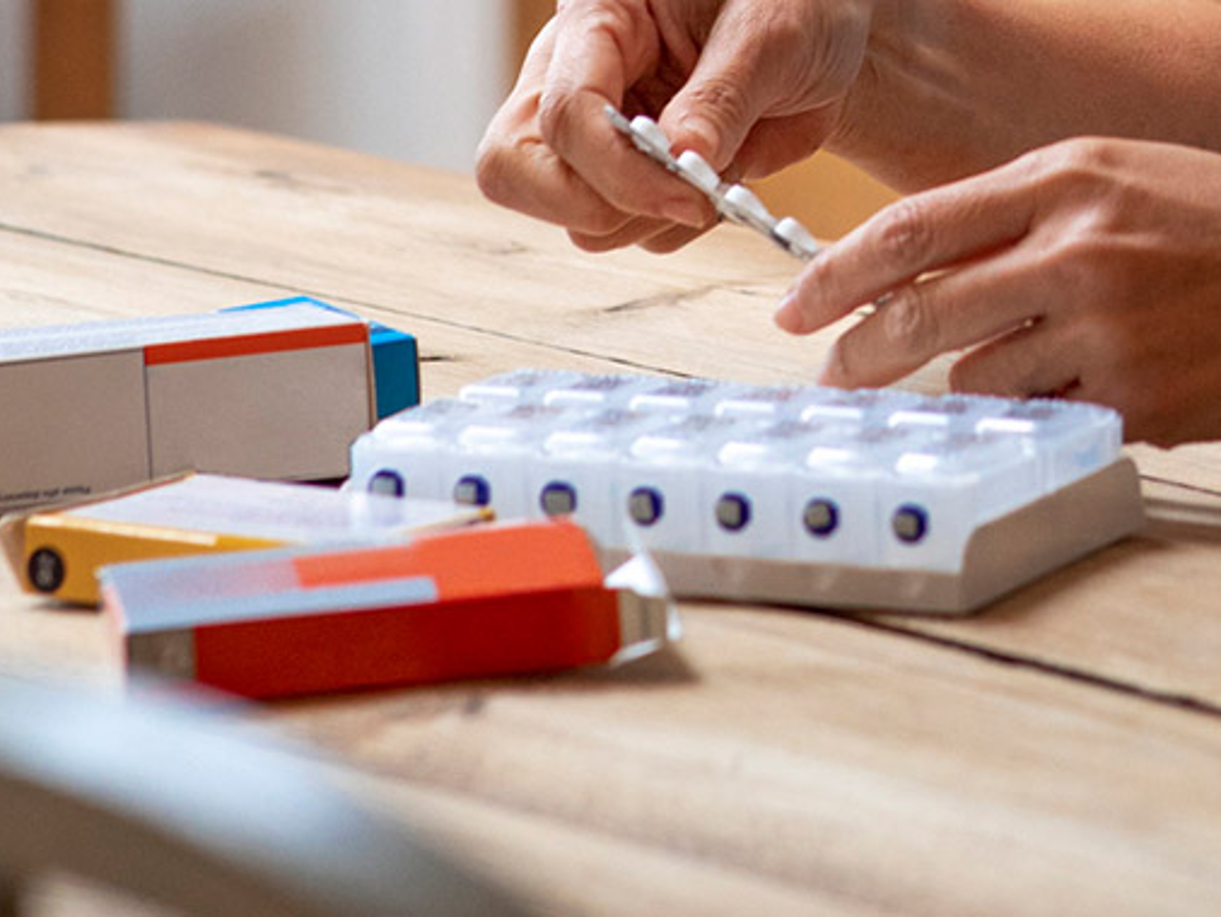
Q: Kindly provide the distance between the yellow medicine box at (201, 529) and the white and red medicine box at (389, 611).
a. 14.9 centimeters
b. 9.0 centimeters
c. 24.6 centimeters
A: b
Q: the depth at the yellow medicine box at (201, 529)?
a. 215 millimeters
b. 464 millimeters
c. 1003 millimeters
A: c
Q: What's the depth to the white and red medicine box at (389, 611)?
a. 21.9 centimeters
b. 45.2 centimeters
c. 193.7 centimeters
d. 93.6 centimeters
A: d
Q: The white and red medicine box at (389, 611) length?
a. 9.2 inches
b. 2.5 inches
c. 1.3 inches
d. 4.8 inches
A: d
